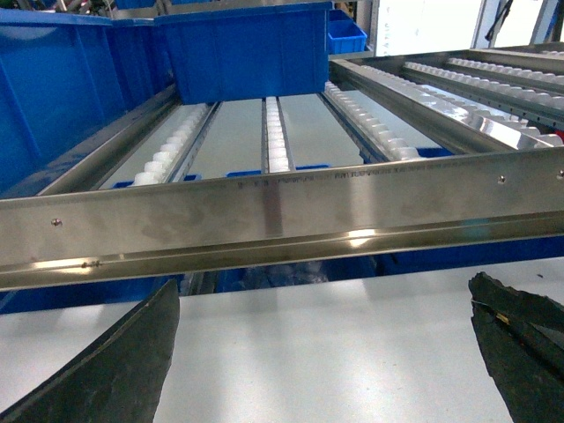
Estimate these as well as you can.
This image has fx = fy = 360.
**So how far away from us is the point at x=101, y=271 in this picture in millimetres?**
342 mm

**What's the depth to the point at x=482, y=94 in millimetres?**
771 mm

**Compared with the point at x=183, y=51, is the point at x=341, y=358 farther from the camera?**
Nope

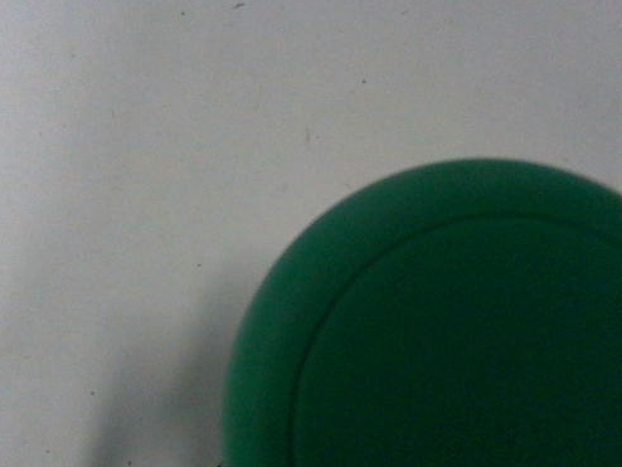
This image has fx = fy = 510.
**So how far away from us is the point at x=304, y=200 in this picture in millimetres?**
115 mm

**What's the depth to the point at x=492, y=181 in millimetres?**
60 mm

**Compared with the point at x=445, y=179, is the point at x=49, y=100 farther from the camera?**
Yep

